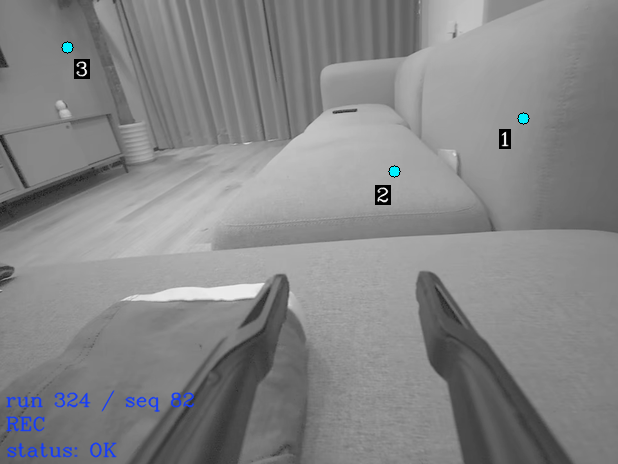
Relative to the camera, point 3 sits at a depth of 2.91m.
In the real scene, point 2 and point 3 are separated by 3.38m, point to point.
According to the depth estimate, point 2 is 0.73m from the camera.
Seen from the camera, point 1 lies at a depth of 0.49m.
